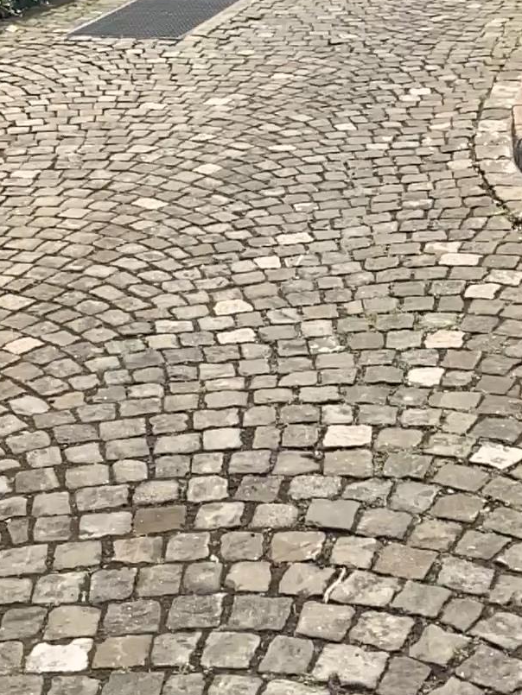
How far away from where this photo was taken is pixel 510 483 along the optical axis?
2.76m

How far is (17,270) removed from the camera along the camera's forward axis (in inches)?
158

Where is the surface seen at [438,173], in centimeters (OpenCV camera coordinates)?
(60, -59, 460)

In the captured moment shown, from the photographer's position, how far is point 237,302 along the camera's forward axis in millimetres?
3698

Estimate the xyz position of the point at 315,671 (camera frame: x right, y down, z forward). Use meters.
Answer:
(0.09, 0.51, 2.25)

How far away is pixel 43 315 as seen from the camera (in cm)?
369

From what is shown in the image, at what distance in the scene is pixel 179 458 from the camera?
294cm

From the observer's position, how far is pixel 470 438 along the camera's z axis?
294 cm

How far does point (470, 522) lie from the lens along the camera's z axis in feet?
8.64

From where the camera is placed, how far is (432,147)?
15.9ft

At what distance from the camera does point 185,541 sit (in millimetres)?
2635
